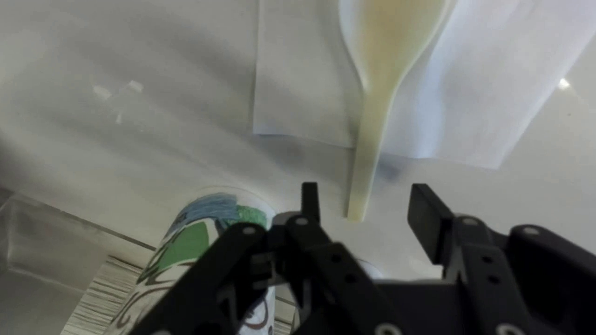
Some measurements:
The white napkin at column 302, row 92 has a depth from the camera of 14.9 centimetres.
The spot at pixel column 132, row 278 has a depth from the camera of 25.2 centimetres.
The pale plastic spoon at column 376, row 99 has a depth from the camera of 14.6 centimetres.
